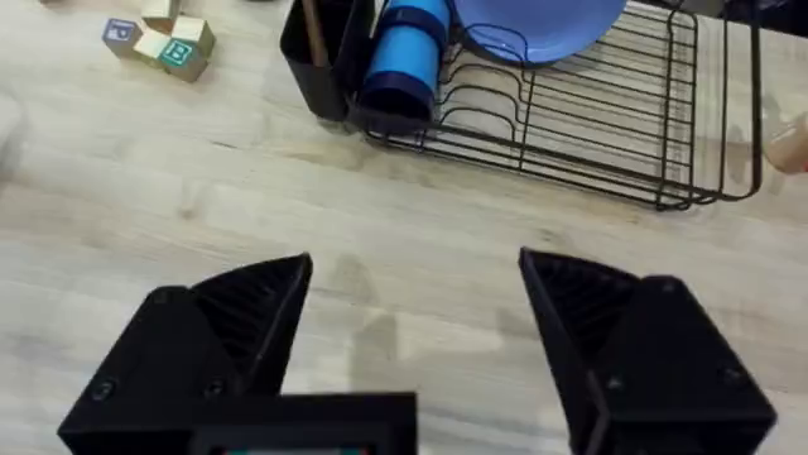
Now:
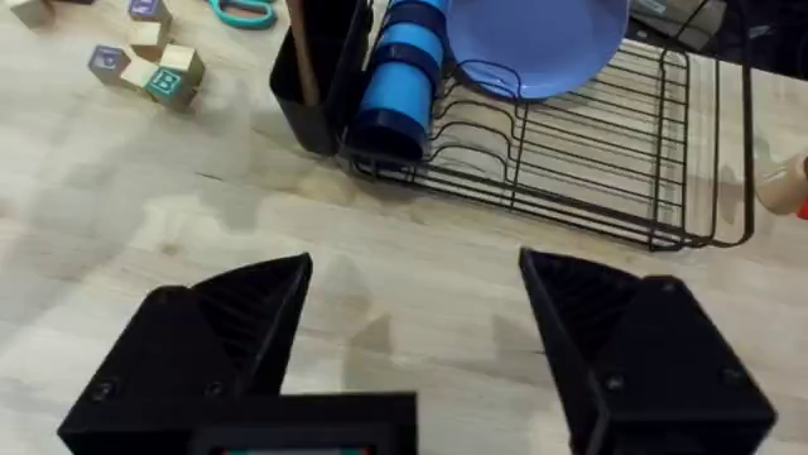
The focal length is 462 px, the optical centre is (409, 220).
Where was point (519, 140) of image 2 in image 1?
[526, 103]
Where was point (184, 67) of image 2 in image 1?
[196, 38]
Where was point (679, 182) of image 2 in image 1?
[687, 142]
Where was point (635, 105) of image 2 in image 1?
[643, 67]
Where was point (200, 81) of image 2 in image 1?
[211, 52]
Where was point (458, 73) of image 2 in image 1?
[465, 38]
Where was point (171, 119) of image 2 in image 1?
[184, 89]
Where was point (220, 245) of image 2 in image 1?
[236, 211]
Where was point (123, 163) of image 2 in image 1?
[139, 133]
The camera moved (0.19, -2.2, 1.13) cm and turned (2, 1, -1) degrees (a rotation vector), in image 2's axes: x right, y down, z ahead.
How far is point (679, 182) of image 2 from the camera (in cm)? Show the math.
In image 1: (687, 142)
Lens distortion: small
Without the rotation = (687, 142) rotated by (-2, -1, 1) degrees = (676, 164)
Shift in y = 164 - 182 = -18 px
Pixels from centre = 164 - 220 = -56 px
Depth = (focal length × move down - pixels from centre × move ahead) / shift = (462 × (-2.2) - (-56) × 1.13) / (-18) = (-1016.4 - (-63.28)) / (-18) = -953.12 / (-18) = 53.0 cm
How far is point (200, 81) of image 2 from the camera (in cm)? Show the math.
In image 1: (211, 52)
Lens distortion: small
Without the rotation = (211, 52) rotated by (-2, -1, 1) degrees = (207, 65)
Shift in y = 65 - 81 = -16 px
Pixels from centre = 65 - 220 = -155 px
Depth = (focal length × move down - pixels from centre × move ahead) / shift = (462 × (-2.2) - (-155) × 1.13) / (-16) = (-1016.4 - (-175.15)) / (-16) = -841.25 / (-16) = 52.6 cm
